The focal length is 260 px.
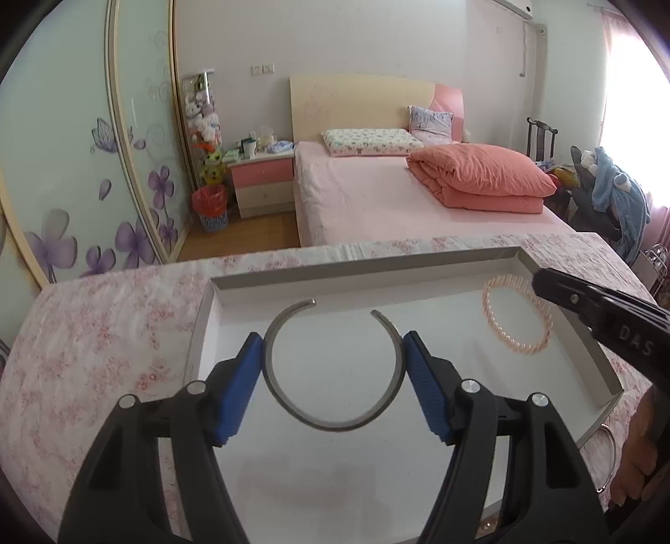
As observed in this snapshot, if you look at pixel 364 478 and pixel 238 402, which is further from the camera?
pixel 364 478

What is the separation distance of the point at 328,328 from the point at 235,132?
6.588 feet

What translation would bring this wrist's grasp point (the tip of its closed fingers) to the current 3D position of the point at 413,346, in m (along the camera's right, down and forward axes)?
(0.033, -0.005, -0.031)

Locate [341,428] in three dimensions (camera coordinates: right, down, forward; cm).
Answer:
(0.3, 6.8, 9.9)

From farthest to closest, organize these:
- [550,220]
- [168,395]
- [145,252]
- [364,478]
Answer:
[145,252] → [550,220] → [168,395] → [364,478]

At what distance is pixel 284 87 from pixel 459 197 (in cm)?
149.8

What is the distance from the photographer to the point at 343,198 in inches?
41.49

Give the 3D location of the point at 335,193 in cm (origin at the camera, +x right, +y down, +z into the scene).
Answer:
(0.7, -34.8, 109.2)

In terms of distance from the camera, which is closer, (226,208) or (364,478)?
(364,478)

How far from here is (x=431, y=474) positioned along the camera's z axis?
0.369ft

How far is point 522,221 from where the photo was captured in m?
0.96

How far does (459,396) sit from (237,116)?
2.11m

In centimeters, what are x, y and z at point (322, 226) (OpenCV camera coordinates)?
(-4.1, -16.5, 90.2)

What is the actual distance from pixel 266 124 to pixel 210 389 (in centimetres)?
205.9

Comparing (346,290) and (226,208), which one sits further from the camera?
(226,208)

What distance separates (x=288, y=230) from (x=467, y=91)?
2047 mm

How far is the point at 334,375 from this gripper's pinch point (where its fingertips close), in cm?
5.4

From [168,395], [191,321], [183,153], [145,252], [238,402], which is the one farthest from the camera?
[183,153]

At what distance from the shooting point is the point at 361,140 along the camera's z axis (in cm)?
149.8

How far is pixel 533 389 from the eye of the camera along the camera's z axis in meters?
0.14

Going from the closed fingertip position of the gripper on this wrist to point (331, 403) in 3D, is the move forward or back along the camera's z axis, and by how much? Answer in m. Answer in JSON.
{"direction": "forward", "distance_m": 0.024}

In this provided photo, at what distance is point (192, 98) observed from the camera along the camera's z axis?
127.0 centimetres

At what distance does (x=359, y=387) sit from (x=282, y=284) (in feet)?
0.34

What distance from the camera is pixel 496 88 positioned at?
164.1 centimetres

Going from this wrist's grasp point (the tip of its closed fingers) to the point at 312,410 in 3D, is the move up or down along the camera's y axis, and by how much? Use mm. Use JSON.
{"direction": "down", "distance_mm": 54}

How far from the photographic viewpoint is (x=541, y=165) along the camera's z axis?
154.8 cm

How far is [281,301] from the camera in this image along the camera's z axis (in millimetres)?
216
